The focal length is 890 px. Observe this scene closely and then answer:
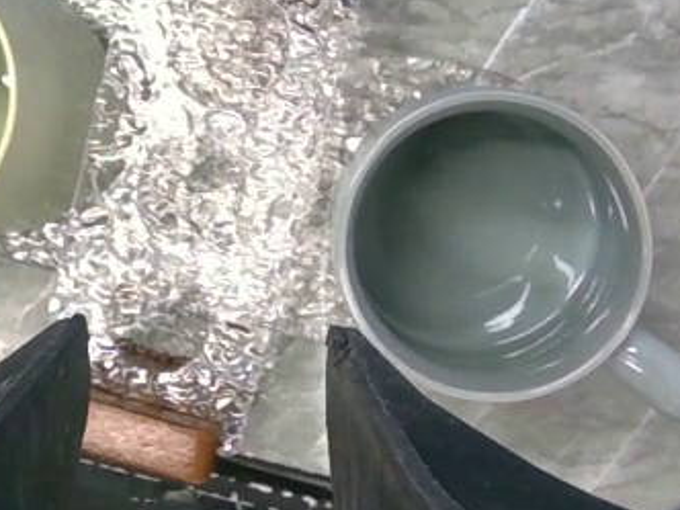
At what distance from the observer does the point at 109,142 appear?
0.938 ft

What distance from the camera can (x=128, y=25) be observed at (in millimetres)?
282

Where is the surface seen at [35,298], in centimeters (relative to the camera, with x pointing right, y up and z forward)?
(-12.8, -1.8, 36.2)

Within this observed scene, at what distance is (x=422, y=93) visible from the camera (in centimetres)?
34.7

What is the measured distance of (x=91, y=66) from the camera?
31.6 centimetres

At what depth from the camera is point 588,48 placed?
13.53 inches

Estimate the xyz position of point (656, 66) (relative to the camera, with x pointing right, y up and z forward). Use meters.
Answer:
(0.116, 0.070, 0.344)

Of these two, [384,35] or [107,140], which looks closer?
[107,140]

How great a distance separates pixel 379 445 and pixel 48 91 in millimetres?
223

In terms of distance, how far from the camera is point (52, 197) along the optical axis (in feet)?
1.032

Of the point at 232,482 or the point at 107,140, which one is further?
the point at 232,482

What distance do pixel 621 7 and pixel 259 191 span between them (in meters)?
0.158

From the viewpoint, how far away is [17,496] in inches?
3.86

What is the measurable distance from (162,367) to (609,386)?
0.571 feet

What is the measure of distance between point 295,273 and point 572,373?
12.5 cm

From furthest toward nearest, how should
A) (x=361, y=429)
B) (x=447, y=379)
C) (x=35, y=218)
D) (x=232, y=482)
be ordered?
(x=232, y=482)
(x=35, y=218)
(x=447, y=379)
(x=361, y=429)

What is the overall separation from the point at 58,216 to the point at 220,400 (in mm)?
109

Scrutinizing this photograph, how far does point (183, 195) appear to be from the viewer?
0.287 metres

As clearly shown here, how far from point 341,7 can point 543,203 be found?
0.115m

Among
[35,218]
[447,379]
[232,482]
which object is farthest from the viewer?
[232,482]

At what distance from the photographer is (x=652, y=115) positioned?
1.133 ft

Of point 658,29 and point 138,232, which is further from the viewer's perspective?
point 658,29

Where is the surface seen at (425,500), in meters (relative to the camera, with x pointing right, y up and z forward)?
(0.007, -0.021, 0.078)
